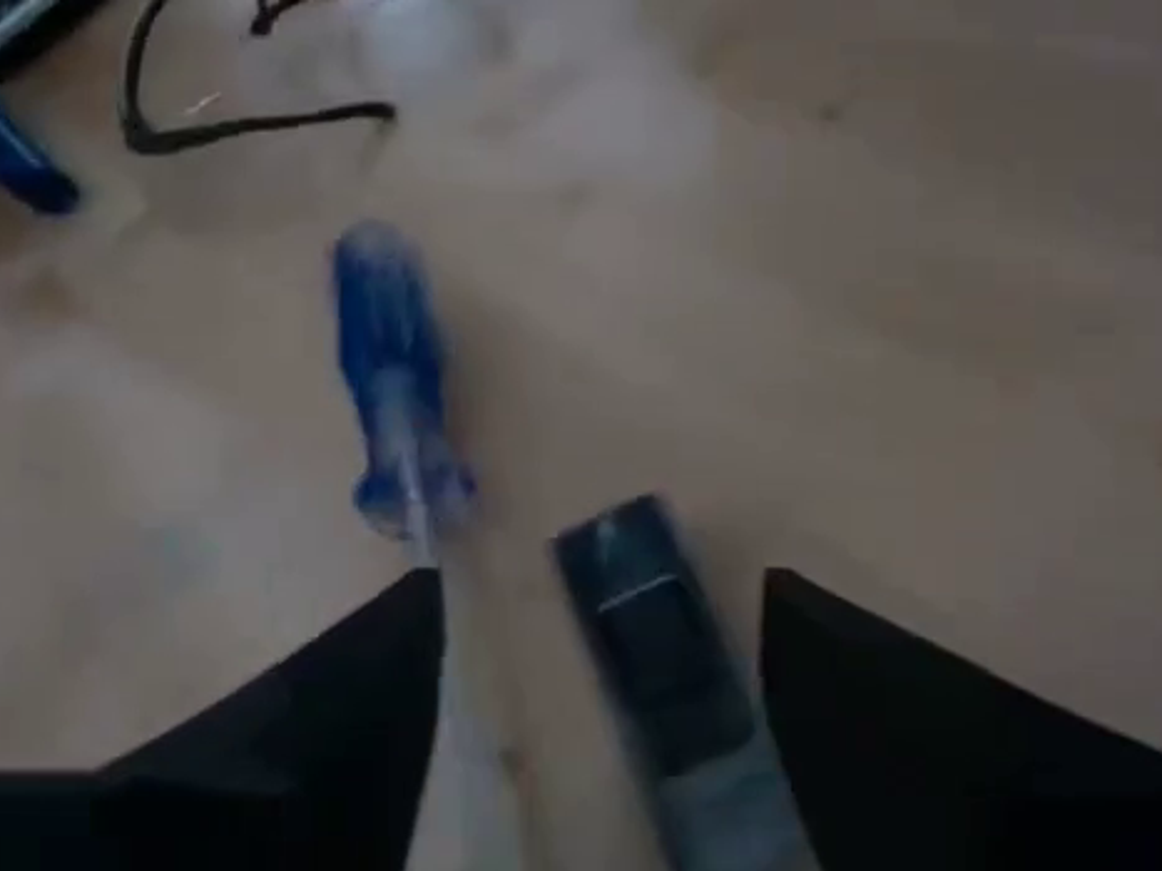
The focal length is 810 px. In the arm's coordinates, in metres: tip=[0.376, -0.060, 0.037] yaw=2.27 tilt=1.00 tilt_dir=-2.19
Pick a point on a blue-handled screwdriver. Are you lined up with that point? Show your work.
Blue-handled screwdriver: at (399, 374)
Going straight down, the gripper lands at: (667, 676)
Gap right in the picture ≈ -0.052 m
Gap up in the picture ≈ 0.073 m
Picture right, in the arm's axes = (cos(yaw), sin(yaw)) = (cos(2.27), sin(2.27)) = (-0.644, 0.765)
Picture up, in the arm's axes = (-sin(yaw), cos(yaw)) = (-0.765, -0.644)
Move = gap right × picture right + gap up × picture up = -0.052 × (-0.644, 0.765) + 0.073 × (-0.765, -0.644) = (-0.022, -0.087) m
Goal = tip + move = (0.376, -0.060) + (-0.022, -0.087) = (0.354, -0.147) m
Distance to move = √((-0.022)² + (-0.087)²) = 0.090 m
Lined up (within 0.02 m)? 0.090 ≥ 0.02, so no
